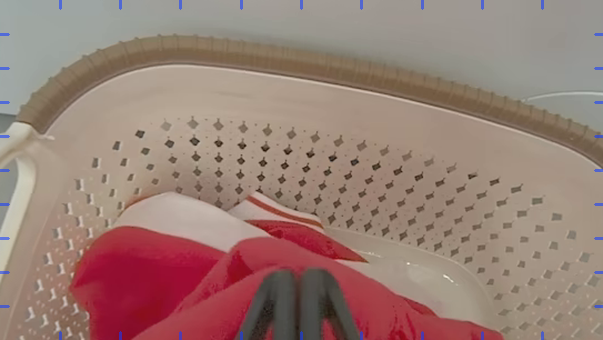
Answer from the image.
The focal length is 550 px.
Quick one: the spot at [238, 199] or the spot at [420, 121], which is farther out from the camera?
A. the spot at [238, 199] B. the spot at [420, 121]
A. the spot at [238, 199]
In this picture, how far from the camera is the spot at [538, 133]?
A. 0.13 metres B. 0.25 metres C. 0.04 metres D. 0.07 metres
B. 0.25 metres
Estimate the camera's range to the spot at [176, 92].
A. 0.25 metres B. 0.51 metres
A. 0.25 metres
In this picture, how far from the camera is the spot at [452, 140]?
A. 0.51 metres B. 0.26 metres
B. 0.26 metres
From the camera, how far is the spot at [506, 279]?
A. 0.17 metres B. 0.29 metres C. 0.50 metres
B. 0.29 metres
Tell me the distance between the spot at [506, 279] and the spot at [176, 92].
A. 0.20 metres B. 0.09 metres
A. 0.20 metres
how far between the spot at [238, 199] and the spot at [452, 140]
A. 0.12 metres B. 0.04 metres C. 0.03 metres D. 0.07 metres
A. 0.12 metres
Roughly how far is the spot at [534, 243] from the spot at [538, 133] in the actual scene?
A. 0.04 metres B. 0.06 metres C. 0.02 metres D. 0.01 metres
B. 0.06 metres
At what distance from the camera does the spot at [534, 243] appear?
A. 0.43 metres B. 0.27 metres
B. 0.27 metres
